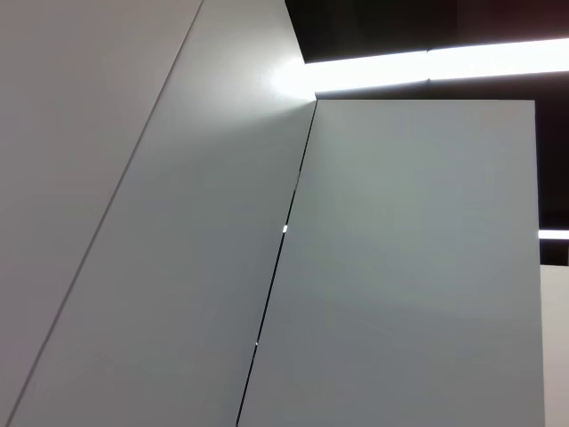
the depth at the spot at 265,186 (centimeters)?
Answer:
84.9 cm
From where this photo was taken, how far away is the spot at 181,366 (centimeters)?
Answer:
62.9 cm
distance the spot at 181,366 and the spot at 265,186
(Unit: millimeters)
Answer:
325 mm
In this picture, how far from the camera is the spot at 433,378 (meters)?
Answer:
0.742 m
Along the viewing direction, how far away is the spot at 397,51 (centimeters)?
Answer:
297.8 cm
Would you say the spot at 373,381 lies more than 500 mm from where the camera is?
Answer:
yes
